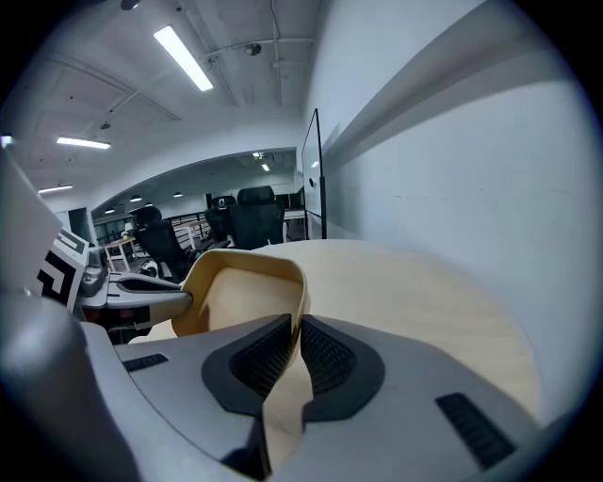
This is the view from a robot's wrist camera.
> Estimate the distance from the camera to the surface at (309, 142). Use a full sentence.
The surface at (309, 142) sits 1.30 m from the camera.
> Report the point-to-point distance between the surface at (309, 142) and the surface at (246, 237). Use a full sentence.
The distance separating the surface at (309, 142) and the surface at (246, 237) is roughly 1.18 m.
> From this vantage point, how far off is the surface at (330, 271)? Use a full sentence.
The image puts the surface at (330, 271) at a depth of 0.47 m.
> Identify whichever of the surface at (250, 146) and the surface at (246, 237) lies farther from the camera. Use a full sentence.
Measured from the camera, the farther of the surface at (250, 146) and the surface at (246, 237) is the surface at (250, 146).
